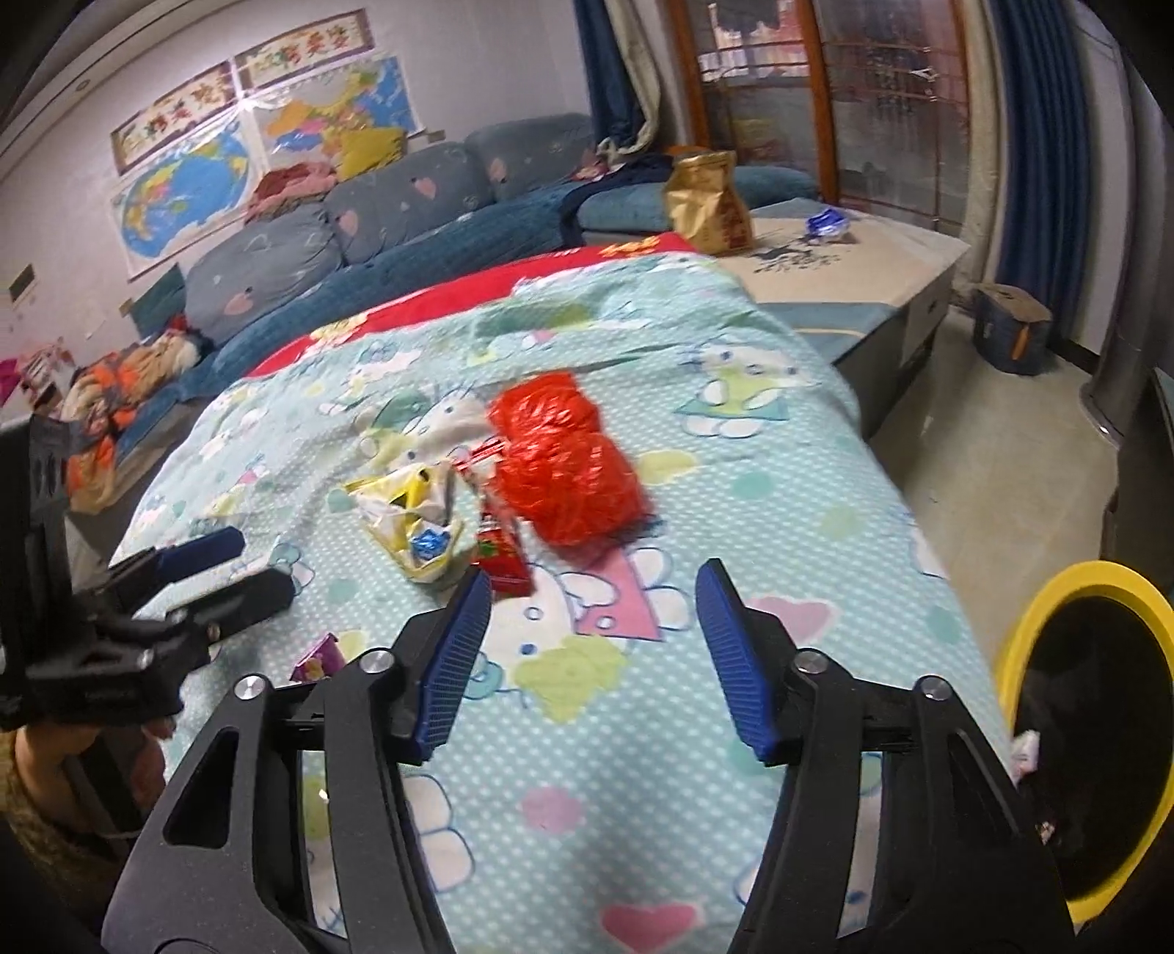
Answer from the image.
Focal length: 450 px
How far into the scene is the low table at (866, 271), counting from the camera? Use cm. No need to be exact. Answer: 77 cm
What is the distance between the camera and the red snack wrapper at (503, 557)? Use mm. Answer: 207 mm
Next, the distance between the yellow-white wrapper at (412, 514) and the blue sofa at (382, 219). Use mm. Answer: 2489 mm
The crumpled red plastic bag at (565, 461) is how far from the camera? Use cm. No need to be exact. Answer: 20 cm
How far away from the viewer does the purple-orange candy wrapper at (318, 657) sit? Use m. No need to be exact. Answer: 0.17 m
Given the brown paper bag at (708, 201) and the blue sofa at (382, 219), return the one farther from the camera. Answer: the blue sofa
